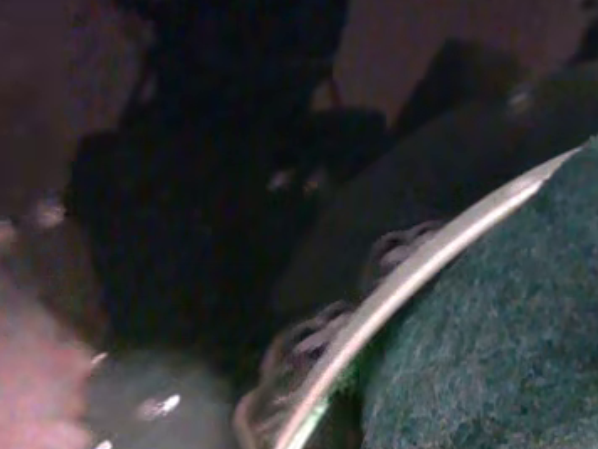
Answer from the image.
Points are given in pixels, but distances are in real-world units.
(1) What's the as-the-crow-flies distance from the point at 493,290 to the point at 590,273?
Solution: 1.7 cm
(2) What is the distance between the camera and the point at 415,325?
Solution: 8.9 cm
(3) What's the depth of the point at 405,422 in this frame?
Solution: 8.4 cm
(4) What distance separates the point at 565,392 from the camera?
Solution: 8.3 cm
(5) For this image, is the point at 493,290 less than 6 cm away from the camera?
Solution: No
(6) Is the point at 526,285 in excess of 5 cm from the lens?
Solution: Yes
